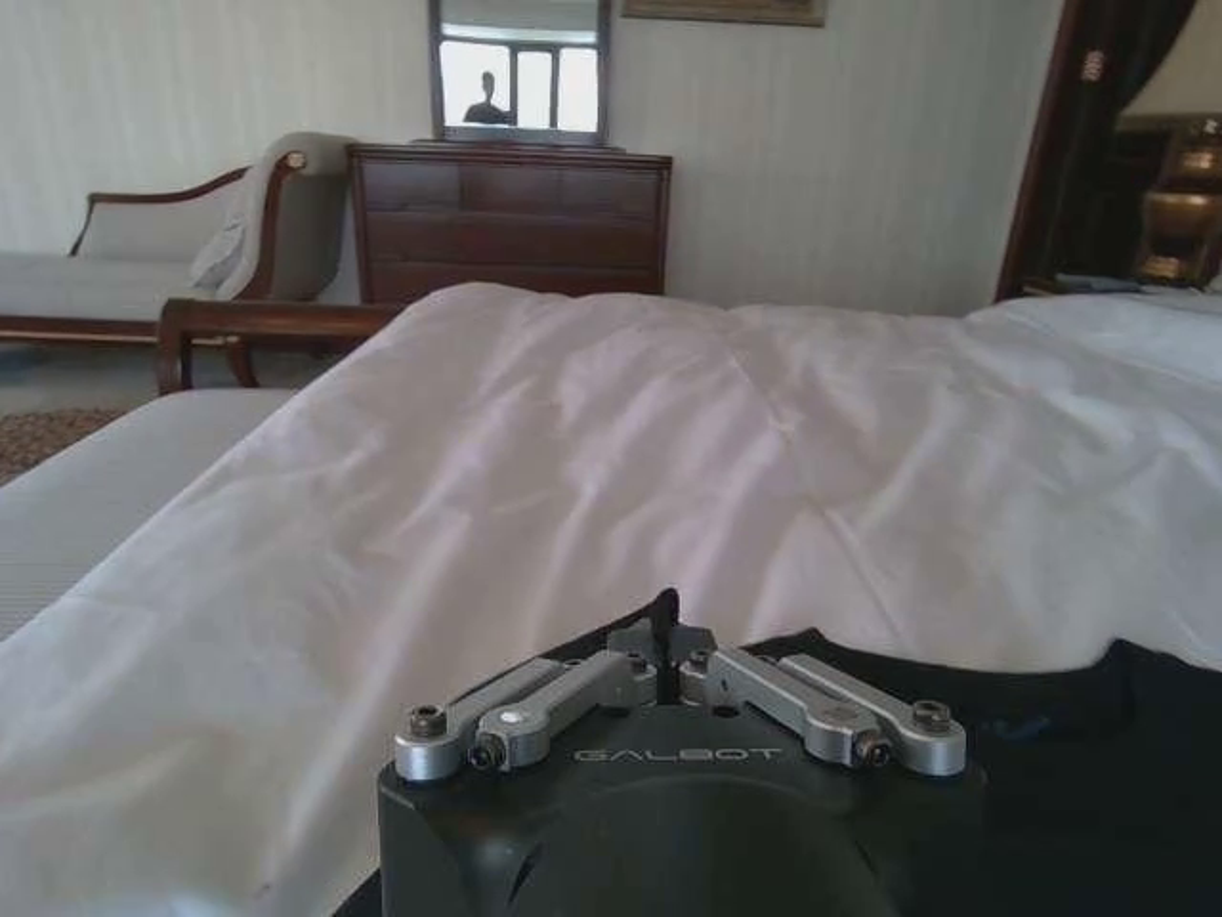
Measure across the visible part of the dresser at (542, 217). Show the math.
Real span: about 114.1 cm
Edges: (356, 224), (667, 213)
Span in pixels = sqrt((667 - 356)^2 + (224 - 213)^2) = 311 px
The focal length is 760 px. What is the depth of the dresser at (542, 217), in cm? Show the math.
Depth = focal length * real span / span in pixels = 760 * 114.1 / 311 = 278.8 cm
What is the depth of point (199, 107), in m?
3.02
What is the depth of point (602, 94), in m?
3.02
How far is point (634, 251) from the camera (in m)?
2.82
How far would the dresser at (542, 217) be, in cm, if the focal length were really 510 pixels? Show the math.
Depth = focal length * real span / span in pixels = 510 * 114.1 / 311 = 187.1 cm
